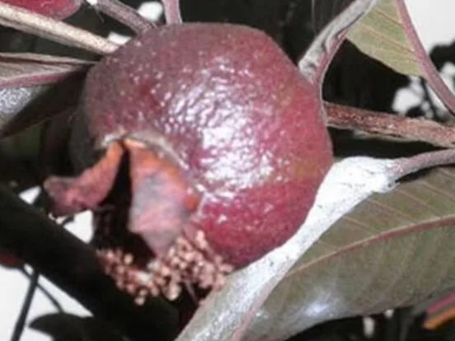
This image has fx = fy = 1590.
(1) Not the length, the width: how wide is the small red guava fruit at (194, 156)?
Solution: approximately 4.1 cm
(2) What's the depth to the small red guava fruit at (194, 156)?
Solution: approximately 24.9 cm
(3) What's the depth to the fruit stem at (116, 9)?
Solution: approximately 32.4 cm
